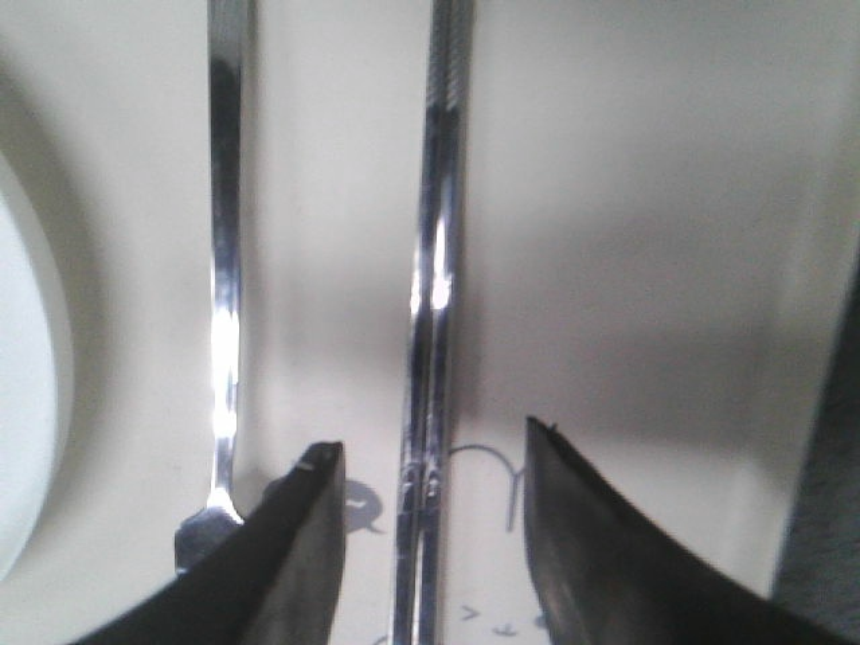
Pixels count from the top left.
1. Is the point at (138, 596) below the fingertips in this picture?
yes
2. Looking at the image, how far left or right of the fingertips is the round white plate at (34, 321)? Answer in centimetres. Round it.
left: 10
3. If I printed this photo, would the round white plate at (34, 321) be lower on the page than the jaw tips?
no
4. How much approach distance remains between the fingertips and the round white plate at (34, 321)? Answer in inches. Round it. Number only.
2
